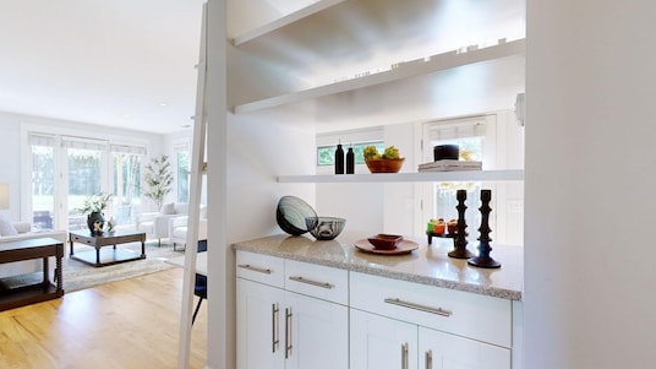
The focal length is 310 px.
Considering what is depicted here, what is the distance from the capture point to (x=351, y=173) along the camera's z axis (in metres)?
1.69

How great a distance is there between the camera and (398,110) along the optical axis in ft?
5.58

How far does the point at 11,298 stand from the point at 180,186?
464cm

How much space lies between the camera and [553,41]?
0.77m

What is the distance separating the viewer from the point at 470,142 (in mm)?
3188

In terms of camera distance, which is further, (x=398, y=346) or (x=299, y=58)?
(x=299, y=58)

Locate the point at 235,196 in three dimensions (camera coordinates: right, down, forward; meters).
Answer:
(-0.50, 0.07, 1.74)

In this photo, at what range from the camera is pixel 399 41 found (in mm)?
1639

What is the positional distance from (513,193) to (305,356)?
266cm

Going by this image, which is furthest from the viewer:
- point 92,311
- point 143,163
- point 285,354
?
point 143,163

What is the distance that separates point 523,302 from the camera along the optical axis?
32.8 inches

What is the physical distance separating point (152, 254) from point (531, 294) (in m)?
5.75

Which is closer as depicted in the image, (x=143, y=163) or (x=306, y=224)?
(x=306, y=224)

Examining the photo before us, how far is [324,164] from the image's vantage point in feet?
14.5

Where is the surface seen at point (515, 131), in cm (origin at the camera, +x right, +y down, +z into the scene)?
(188, -52, 295)

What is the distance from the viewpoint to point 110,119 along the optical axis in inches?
252

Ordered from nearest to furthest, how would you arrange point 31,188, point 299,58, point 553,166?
point 553,166, point 299,58, point 31,188

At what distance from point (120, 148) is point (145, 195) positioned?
1.16 m

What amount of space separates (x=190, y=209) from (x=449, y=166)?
1.51 meters

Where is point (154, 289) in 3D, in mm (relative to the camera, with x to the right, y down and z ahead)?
(-1903, 1171, 3547)

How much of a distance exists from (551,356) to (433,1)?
4.43 feet

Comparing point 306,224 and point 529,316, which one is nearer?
point 529,316

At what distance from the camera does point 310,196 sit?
2.31 meters
